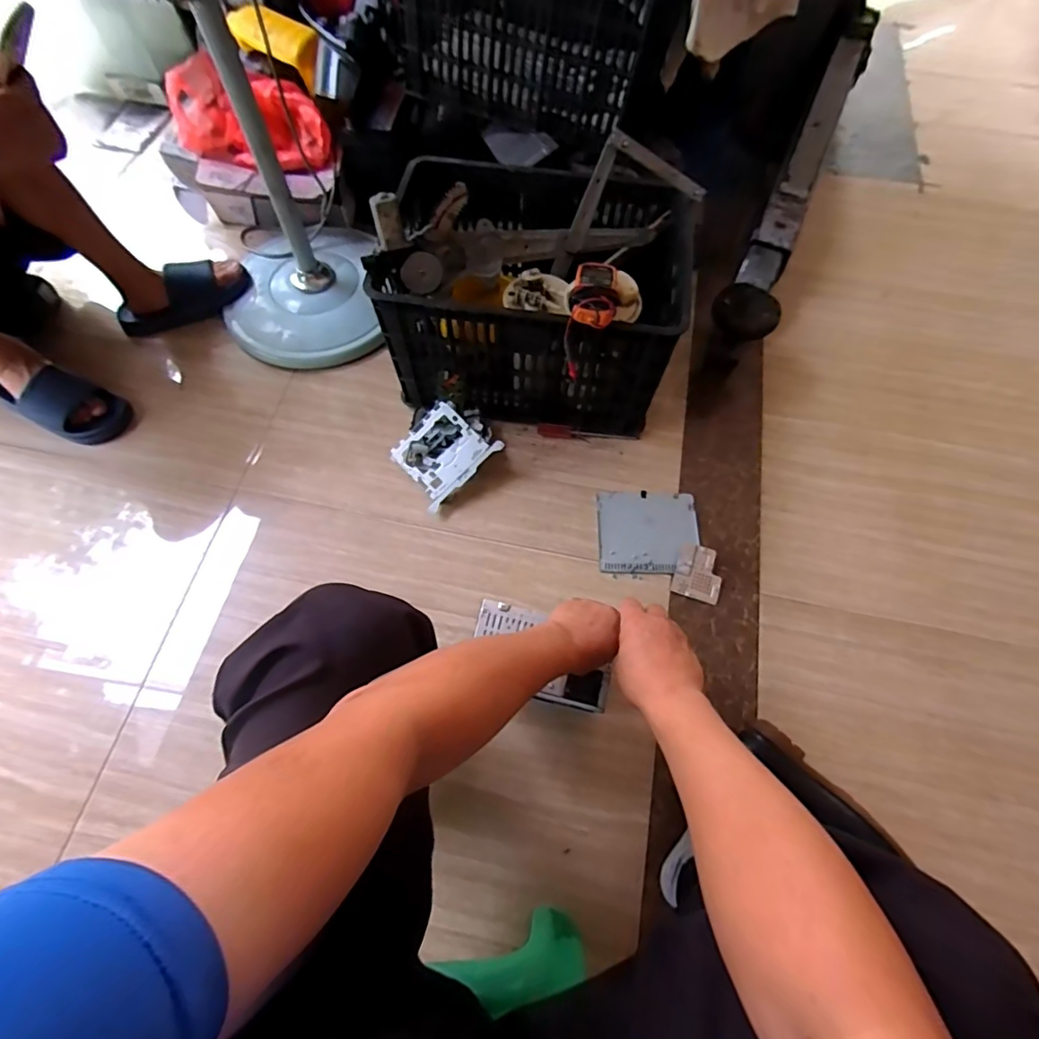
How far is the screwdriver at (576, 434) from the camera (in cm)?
102.1
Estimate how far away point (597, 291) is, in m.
0.749
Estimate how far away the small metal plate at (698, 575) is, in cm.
89.7
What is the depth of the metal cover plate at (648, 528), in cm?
93.8
